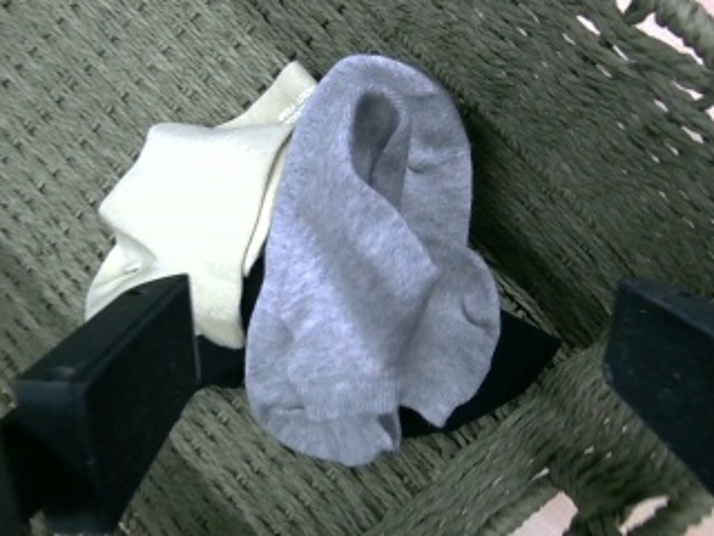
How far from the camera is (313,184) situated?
0.175 m

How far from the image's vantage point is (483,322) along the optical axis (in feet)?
0.584

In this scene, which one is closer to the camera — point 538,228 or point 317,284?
point 317,284

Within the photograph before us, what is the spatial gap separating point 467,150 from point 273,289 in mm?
87

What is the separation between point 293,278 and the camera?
18.1 centimetres

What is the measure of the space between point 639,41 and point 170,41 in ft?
0.677

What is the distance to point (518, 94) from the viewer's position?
0.572 ft

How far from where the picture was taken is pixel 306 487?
0.221 m

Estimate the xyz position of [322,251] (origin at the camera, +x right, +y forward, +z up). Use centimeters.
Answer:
(-1.3, 17.8, 0.6)

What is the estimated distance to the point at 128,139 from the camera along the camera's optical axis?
235mm

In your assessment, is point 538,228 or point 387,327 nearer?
point 387,327

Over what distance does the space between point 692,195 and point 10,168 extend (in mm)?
291

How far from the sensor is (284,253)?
0.591ft

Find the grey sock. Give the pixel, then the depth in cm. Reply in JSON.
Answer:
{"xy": [371, 269], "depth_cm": 17.6}

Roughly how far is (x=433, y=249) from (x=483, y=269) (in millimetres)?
19

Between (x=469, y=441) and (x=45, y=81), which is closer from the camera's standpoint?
(x=469, y=441)

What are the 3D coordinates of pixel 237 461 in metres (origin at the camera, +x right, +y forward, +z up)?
(-0.056, 0.225, -0.090)

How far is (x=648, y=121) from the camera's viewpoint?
0.128m
